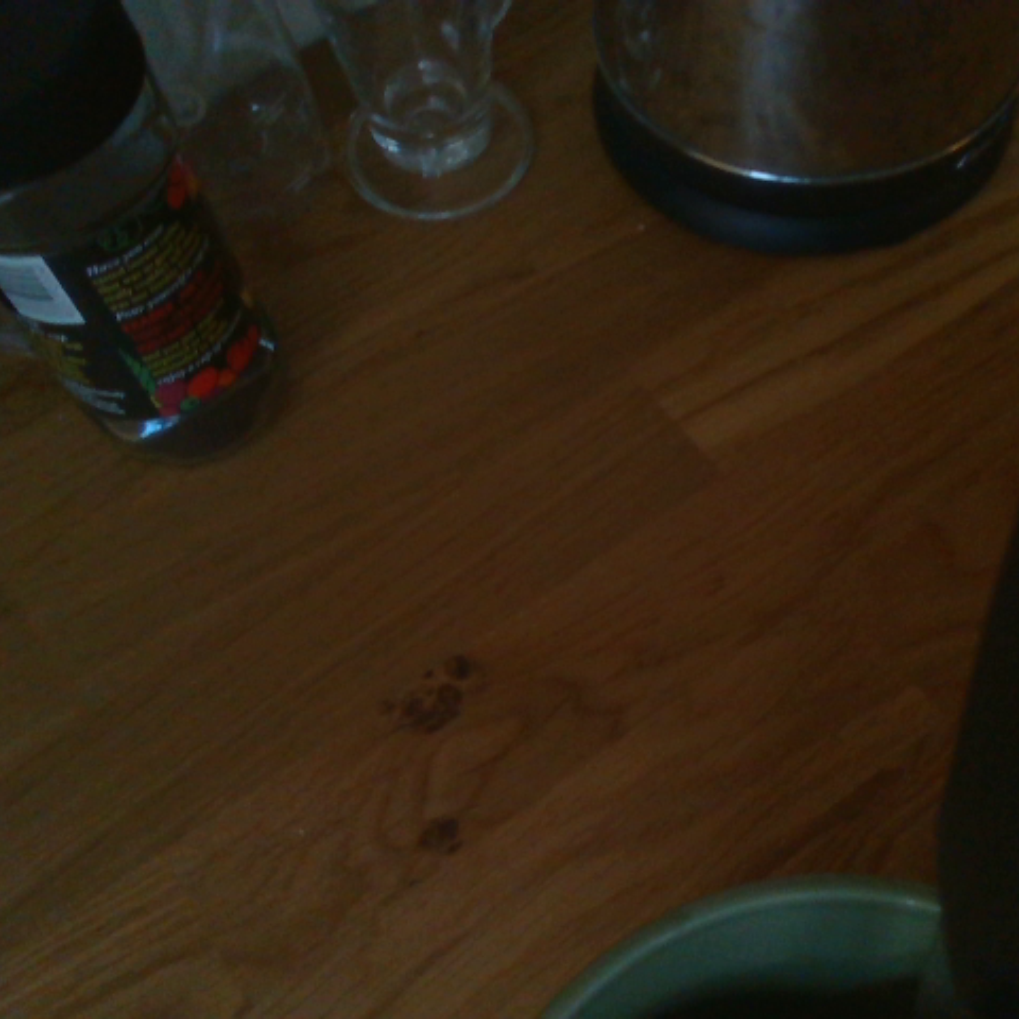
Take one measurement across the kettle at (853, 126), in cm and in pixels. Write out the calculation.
Real span ≈ 14.9 cm
Opposite edges: (597, 126), (1011, 126)
Span in pixels = 1011 − 597 = 414 px
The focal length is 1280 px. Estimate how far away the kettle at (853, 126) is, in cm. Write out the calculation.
Distance from the camera = focal length × real span ÷ span in pixels = 1280 × 14.9 ÷ 414 = 46.1 cm
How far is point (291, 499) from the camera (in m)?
0.419
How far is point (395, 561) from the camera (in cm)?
40.9
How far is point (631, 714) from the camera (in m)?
0.384
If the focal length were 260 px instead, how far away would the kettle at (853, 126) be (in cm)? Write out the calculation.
Distance from the camera = focal length × real span ÷ span in pixels = 260 × 14.9 ÷ 414 = 9.4 cm
